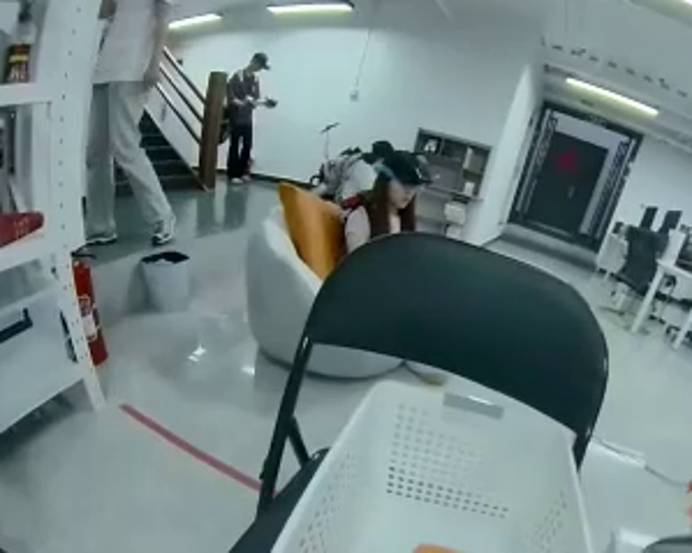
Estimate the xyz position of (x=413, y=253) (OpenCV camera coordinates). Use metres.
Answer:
(0.092, -0.034, 0.507)

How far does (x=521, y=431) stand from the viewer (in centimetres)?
36.8

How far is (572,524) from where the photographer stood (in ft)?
0.734

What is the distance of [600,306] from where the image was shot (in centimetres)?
299.9

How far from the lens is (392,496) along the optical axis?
18.30 inches

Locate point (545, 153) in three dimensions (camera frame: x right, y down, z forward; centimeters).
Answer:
(292.1, -215.0, 508.2)

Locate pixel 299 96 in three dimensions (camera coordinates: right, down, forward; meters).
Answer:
(-0.701, -2.299, 4.804)

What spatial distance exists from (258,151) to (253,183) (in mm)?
707

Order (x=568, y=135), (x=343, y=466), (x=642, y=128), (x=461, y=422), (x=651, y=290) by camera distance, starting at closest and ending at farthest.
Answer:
(x=343, y=466) → (x=461, y=422) → (x=651, y=290) → (x=642, y=128) → (x=568, y=135)

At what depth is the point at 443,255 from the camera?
0.490 meters

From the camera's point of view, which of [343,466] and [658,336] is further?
[658,336]

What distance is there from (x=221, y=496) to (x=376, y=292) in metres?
0.852

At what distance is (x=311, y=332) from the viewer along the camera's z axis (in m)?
0.541

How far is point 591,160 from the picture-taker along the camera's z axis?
471.4 cm

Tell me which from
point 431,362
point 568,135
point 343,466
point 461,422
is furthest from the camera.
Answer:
point 568,135

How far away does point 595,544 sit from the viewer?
0.638 m

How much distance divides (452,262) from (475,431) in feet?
0.773

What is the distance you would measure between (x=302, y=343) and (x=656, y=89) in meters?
5.168

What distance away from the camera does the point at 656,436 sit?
1.102 m

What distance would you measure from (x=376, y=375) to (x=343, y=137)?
3.749m

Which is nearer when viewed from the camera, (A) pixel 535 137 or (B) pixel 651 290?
(B) pixel 651 290

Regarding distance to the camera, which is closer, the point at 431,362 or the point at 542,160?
the point at 431,362

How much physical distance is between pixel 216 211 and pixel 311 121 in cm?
163.8
